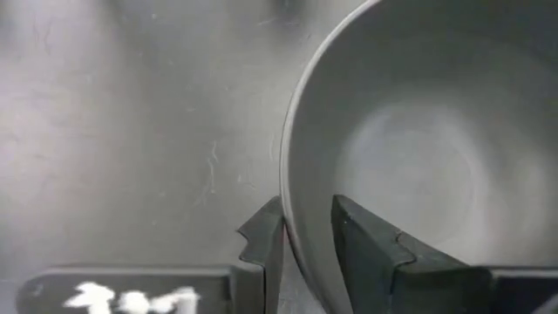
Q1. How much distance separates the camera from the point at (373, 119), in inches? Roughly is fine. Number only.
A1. 6

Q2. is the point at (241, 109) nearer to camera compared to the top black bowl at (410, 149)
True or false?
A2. False.

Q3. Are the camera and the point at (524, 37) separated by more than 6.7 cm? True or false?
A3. True.

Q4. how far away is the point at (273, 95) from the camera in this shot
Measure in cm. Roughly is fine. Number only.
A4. 28

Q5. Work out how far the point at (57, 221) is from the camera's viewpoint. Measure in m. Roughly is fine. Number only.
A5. 0.26

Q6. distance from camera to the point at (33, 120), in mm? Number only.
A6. 283

